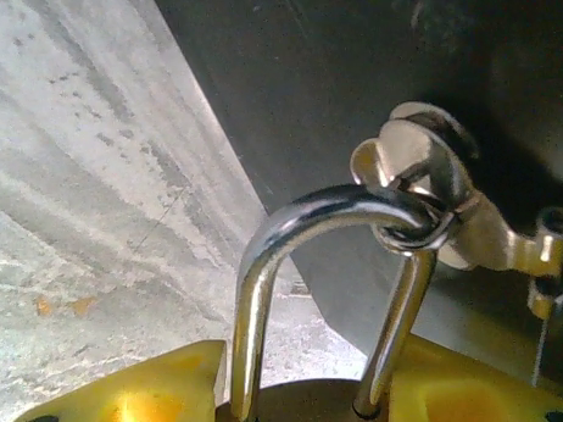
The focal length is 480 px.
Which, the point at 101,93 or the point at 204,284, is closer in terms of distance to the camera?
the point at 101,93

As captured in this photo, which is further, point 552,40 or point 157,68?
point 157,68

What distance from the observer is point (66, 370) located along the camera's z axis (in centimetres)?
10.3

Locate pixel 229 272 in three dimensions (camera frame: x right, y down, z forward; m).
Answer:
(-0.013, 0.016, 0.124)

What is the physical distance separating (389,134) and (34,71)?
5.5cm

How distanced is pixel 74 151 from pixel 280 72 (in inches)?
1.54

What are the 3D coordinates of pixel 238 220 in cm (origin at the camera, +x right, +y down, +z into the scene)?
(-1.1, 0.2, 11.8)

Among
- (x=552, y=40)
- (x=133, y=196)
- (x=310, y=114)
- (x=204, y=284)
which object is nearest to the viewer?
(x=552, y=40)

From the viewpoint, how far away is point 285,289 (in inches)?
5.69

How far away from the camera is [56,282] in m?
0.092

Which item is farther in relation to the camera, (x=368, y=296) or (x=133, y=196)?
(x=368, y=296)

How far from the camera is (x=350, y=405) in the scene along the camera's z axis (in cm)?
7.9

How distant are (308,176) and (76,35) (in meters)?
0.046

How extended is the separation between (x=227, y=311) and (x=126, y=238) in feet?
0.138

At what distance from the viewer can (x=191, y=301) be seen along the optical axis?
0.120 m

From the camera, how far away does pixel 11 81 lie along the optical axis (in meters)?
0.072

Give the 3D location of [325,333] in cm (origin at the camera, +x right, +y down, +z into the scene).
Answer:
(1.6, 4.4, 17.3)

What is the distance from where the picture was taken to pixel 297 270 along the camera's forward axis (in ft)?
0.471

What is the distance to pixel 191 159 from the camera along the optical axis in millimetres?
101

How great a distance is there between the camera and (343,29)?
5.7cm

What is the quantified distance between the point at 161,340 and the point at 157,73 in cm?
6.5

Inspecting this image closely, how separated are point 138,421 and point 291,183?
0.051m

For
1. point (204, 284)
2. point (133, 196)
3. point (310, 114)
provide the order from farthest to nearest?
1. point (204, 284)
2. point (133, 196)
3. point (310, 114)
